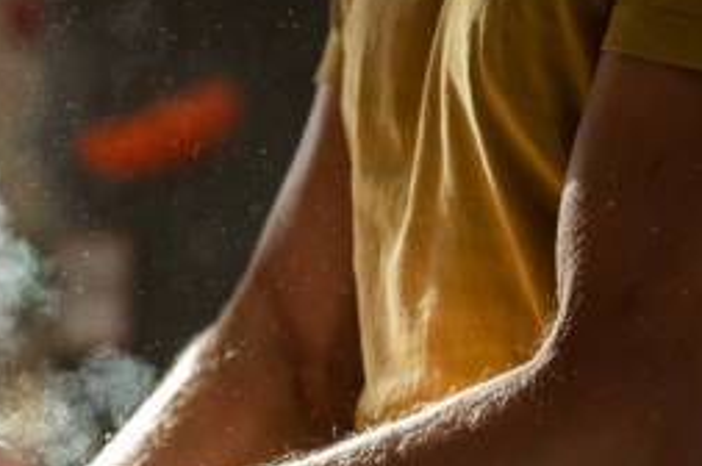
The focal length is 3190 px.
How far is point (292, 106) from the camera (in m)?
3.23
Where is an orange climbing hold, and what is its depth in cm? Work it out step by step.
Location: (162, 131)
Opposite edges: (84, 162), (242, 101)
Size in pixels = sqrt((242 - 84)^2 + (162 - 101)^2) = 169 px
True size ≈ 17.0 cm
Depth = focal length * true size / size in pixels = 3190 * 17.0 / 169 = 320.9 cm
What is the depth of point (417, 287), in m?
2.77
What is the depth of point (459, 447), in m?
2.55
